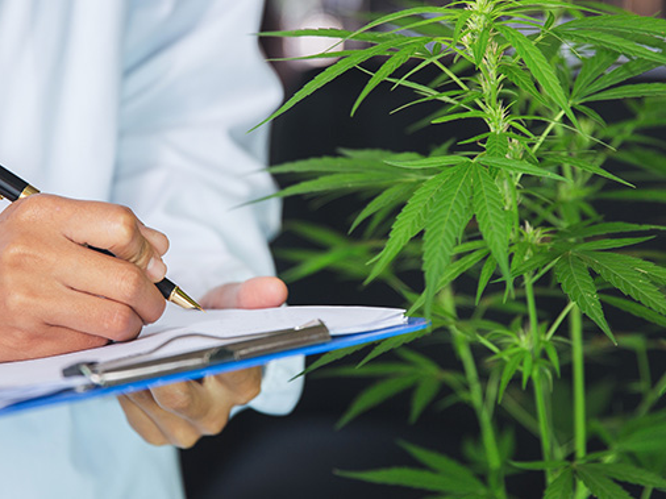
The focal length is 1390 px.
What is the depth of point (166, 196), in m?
0.805
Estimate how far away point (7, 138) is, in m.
0.742
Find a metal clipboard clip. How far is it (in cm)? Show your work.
Location: (196, 357)
Endpoints: (65, 375), (328, 333)
Apparent size = sqrt((328 - 65)**2 + (375 - 333)**2) = 266 px
Physical size ~ 9.7 cm
Distance from the camera = focal length * physical size / apparent size = 1390 * 9.7 / 266 = 50.7 cm
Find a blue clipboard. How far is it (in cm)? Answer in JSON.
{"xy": [187, 370], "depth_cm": 49.8}
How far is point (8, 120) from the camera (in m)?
0.742
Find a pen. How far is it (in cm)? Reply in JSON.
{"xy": [4, 184], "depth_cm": 61.6}
